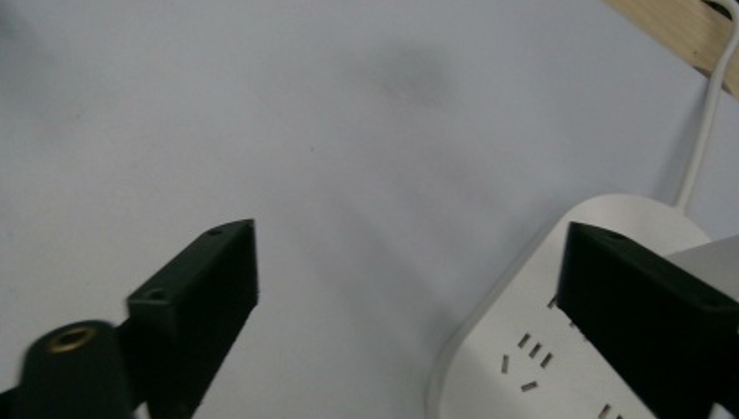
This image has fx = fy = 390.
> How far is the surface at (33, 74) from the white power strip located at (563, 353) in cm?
35.3 cm.
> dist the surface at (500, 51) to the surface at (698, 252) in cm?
17.8 cm.
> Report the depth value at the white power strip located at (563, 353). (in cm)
17.8 cm.
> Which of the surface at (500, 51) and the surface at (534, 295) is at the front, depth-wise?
The surface at (534, 295).
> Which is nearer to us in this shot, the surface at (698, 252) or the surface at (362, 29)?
The surface at (698, 252).
